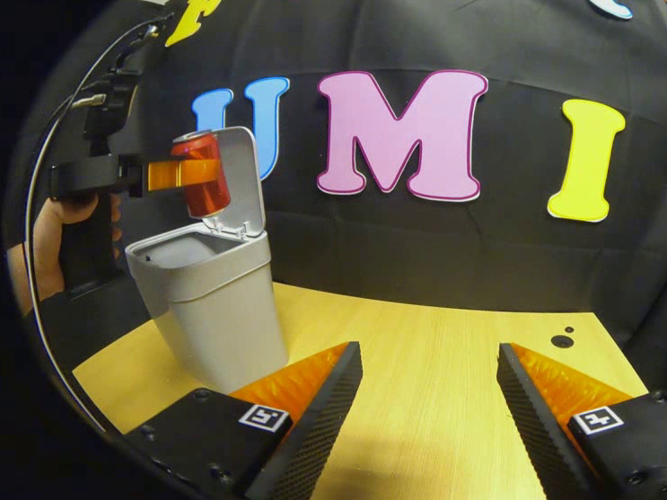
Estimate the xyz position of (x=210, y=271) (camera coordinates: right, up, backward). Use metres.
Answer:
(-0.167, -0.033, -0.356)

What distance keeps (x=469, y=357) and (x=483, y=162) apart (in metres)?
0.44

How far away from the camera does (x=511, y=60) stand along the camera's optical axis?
361 millimetres

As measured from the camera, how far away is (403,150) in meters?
0.51

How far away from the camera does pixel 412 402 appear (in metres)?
0.40

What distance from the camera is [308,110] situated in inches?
21.82

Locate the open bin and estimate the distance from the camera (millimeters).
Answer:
(211, 307), 365 millimeters

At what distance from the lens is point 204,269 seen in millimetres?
347

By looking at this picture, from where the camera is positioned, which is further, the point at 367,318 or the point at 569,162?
the point at 367,318

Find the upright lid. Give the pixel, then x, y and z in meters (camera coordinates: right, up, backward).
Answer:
(242, 172), at (-0.149, 0.130, -0.420)

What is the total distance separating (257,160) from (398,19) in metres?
0.46

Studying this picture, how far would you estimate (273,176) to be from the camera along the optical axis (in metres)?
0.65

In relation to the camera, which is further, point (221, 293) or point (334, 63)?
point (334, 63)

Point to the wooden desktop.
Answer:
(426, 351)

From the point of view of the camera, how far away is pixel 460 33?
0.38m

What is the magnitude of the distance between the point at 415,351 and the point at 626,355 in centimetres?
71.9

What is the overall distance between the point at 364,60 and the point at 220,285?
53.9cm

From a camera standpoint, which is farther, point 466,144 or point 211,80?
point 211,80

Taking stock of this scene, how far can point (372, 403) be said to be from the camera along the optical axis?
0.41 m

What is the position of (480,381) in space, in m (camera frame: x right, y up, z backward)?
(0.241, -0.277, -0.411)
